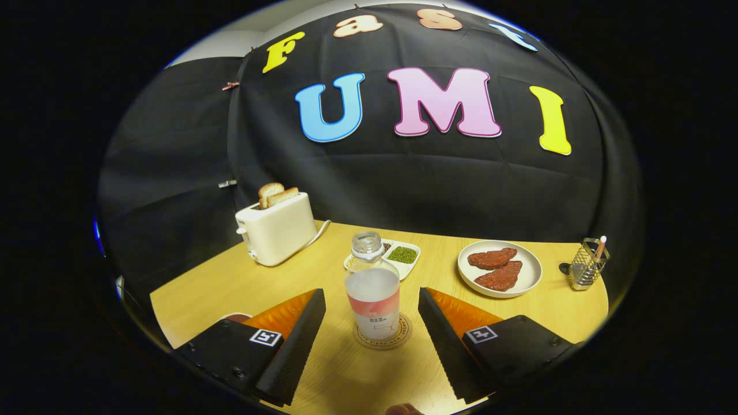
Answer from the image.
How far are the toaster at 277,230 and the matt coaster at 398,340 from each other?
Just about 37.7 centimeters.
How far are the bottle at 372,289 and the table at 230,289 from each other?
Just about 41.2 centimeters.
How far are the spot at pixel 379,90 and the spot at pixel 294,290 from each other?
Just about 69.8 centimeters.
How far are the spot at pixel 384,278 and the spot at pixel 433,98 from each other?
Just about 58.4 centimeters.
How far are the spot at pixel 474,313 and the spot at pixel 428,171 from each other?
Just about 52.5 centimeters.
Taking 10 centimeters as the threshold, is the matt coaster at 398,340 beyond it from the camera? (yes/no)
Yes.
